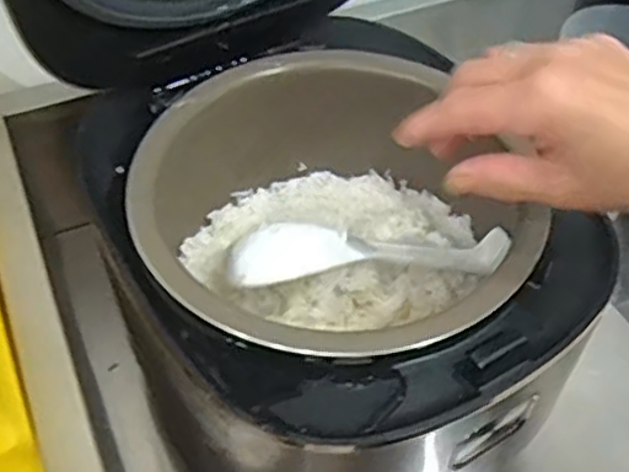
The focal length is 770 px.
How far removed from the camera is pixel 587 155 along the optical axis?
327mm

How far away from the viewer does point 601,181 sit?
1.079ft

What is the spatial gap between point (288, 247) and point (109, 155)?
0.119 meters

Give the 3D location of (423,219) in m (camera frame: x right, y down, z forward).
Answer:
(0.074, -0.011, 0.522)

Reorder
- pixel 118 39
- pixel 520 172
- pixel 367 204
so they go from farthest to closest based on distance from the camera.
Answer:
pixel 367 204 > pixel 118 39 > pixel 520 172

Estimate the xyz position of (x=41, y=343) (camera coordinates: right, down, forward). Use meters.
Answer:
(-0.147, 0.058, 0.417)

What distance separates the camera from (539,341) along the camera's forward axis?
379 mm

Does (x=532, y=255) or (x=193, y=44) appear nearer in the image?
(x=532, y=255)

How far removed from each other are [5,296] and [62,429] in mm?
95

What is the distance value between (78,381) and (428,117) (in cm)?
22.4

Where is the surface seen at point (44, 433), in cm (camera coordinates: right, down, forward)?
(-13.3, 9.7, 38.4)

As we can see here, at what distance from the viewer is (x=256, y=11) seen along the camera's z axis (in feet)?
1.623

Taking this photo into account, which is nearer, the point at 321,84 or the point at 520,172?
the point at 520,172

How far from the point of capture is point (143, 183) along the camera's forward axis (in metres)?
0.418

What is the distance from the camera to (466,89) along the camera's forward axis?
13.61 inches

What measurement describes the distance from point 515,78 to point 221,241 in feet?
0.854

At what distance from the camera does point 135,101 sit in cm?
48.8

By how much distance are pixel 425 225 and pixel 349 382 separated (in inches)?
7.36

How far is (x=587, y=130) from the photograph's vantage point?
0.322 meters

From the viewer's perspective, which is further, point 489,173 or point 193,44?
point 193,44

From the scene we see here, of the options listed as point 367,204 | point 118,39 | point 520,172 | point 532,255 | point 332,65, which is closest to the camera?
point 520,172

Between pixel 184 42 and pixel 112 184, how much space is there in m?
0.106

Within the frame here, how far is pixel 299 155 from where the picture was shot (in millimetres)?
562
